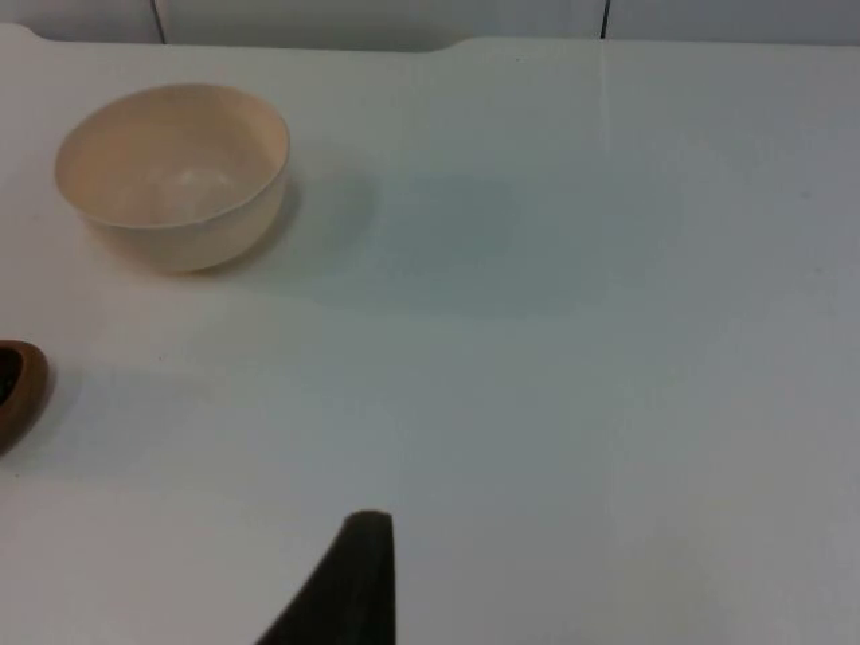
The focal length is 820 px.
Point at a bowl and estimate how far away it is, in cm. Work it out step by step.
Location: (176, 171)
Edges: (98, 109), (270, 224)
Span in the image = sqrt((270 - 98)^2 + (224 - 109)^2) = 207 px
Actual span: about 14.2 cm
Depth = focal length * actual span / span in the image = 820 * 14.2 / 207 = 56.3 cm
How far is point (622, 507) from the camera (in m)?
0.425
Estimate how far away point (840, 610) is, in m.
0.387
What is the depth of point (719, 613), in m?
0.387
